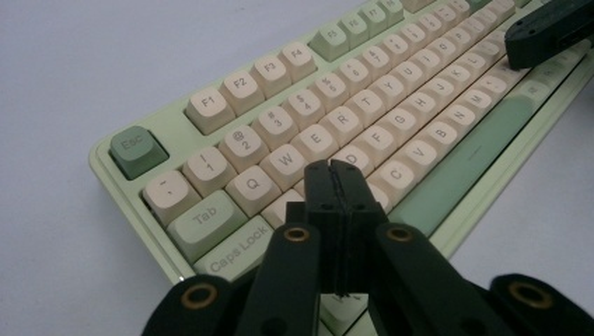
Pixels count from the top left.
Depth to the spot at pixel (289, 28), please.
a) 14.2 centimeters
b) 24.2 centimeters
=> b
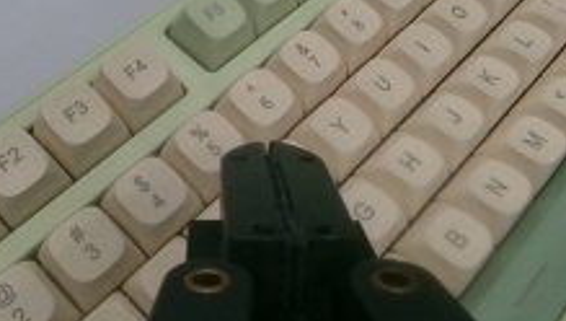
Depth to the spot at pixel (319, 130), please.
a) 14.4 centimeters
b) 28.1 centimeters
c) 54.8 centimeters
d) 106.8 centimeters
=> a
